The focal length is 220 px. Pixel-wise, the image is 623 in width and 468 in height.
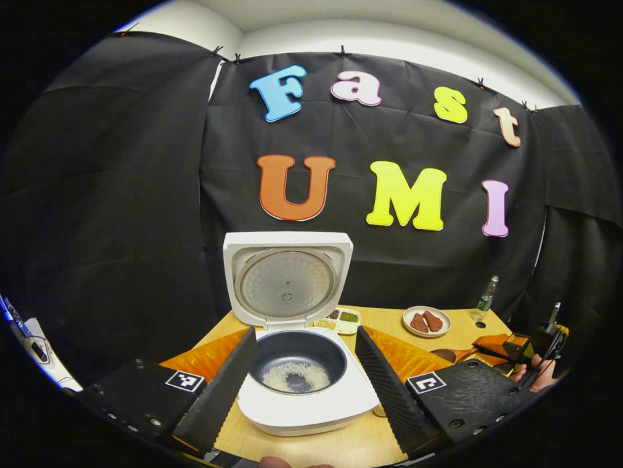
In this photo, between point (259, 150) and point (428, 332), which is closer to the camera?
point (428, 332)

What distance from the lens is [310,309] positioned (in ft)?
1.434

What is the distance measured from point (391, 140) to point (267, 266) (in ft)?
2.448

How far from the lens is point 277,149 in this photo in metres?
0.802

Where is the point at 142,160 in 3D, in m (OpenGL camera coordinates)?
(-0.579, 0.288, -0.521)

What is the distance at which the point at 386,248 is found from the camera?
0.815m

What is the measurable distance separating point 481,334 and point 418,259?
448 millimetres

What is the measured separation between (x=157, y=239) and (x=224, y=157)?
1.522ft

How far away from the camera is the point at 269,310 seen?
0.414 meters

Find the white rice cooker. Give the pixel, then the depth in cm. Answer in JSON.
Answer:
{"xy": [296, 342], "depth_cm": 42.8}

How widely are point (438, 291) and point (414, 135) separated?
77.0 cm

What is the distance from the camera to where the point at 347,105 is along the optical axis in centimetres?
73.8

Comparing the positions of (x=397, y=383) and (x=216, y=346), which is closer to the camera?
(x=397, y=383)

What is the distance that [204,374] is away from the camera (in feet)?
0.240

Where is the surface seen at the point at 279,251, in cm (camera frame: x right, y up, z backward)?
(-5.2, -3.2, -34.5)

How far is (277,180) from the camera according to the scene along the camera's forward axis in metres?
0.826

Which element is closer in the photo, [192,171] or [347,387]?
[347,387]

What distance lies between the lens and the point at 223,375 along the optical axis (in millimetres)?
76
